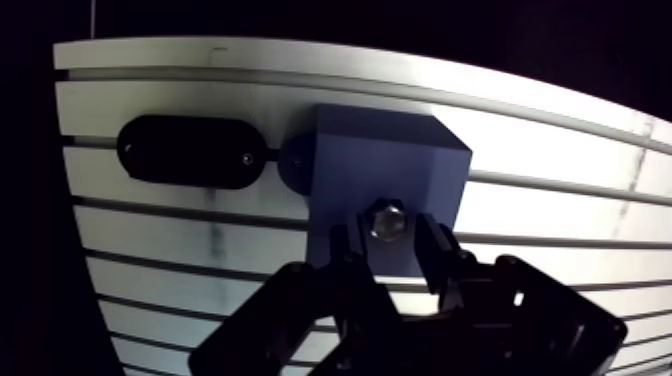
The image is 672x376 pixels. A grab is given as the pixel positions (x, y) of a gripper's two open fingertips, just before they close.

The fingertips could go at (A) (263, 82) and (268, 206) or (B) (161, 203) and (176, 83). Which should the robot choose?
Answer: B

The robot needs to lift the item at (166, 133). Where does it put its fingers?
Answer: [[174, 85], [186, 204]]

